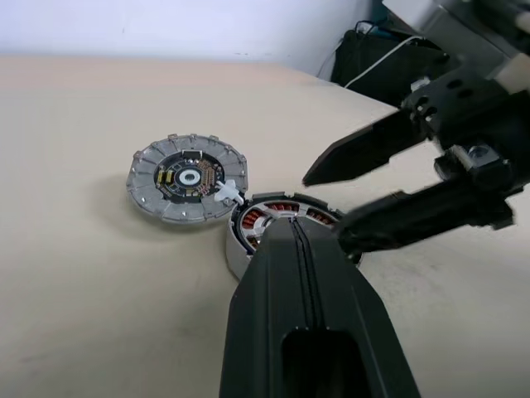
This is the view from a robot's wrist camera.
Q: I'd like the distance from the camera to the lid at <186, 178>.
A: Close to 24.3 centimeters.
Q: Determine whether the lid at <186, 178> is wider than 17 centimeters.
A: No.
